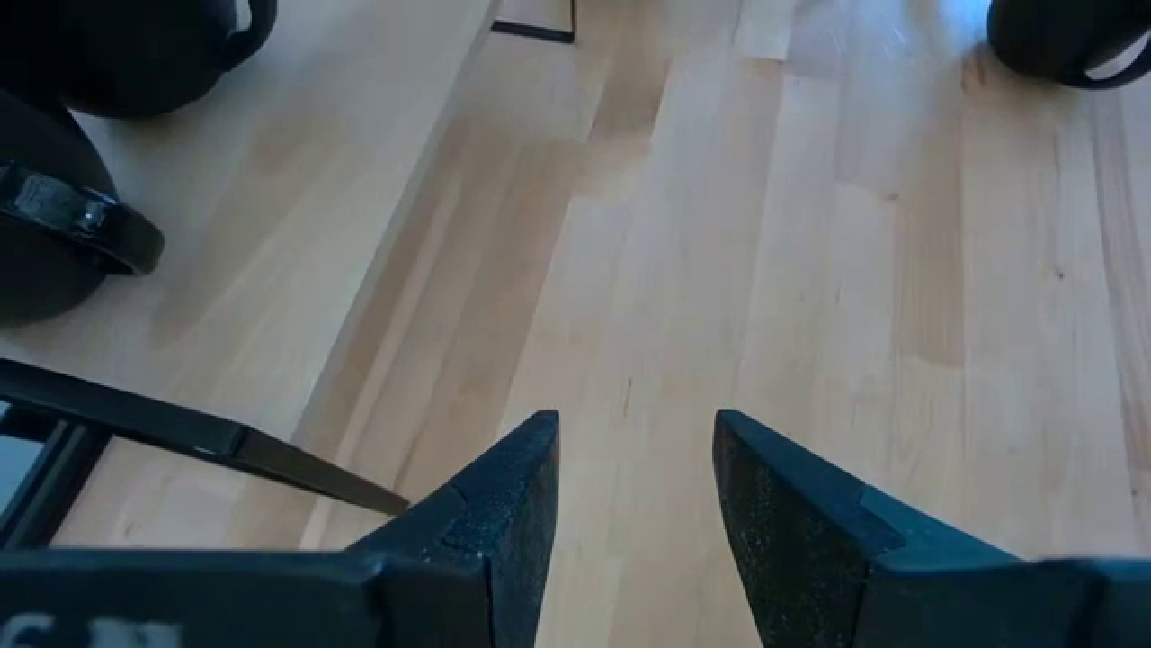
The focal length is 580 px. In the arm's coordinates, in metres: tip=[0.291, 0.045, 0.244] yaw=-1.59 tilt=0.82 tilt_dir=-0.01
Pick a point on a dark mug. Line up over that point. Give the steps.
Dark mug: pixel (146, 53)
Where the gripper would land: (606, 564)
Offset right in the picture ≈ -0.191 m
Offset up in the picture ≈ 0.179 m
Picture right, in the arm's axes = (cos(yaw), sin(yaw)) = (cos(-1.59), sin(-1.59)) = (-0.019, -1.000)
Picture up, in the arm's axes = (-sin(yaw), cos(yaw)) = (1.000, -0.019)
Move = offset right × picture right + offset up × picture up = -0.191 × (-0.019, -1.000) + 0.179 × (1.000, -0.019) = (0.183, 0.188) m
Goal = tip + move = (0.291, 0.045) + (0.183, 0.188) = (0.474, 0.233) m
Distance to move = √(0.183² + 0.188²) = 0.262 m
Lined up to begin with (within 0.02 m)? 0.262 ≥ 0.02, so no
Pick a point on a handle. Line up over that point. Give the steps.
Handle: pixel (81, 215)
Where the gripper would land: (606, 564)
Offset right in the picture ≈ -0.179 m
Offset up in the picture ≈ 0.091 m
Picture right, in the arm's axes = (cos(yaw), sin(yaw)) = (cos(-1.59), sin(-1.59)) = (-0.019, -1.000)
Picture up, in the arm's axes = (-sin(yaw), cos(yaw)) = (1.000, -0.019)
Move = offset right × picture right + offset up × picture up = -0.179 × (-0.019, -1.000) + 0.091 × (1.000, -0.019) = (0.094, 0.177) m
Goal = tip + move = (0.291, 0.045) + (0.094, 0.177) = (0.385, 0.222) m
Distance to move = √(0.094² + 0.177²) = 0.200 m
Lined up to begin with (within 0.02 m)? 0.200 ≥ 0.02, so no
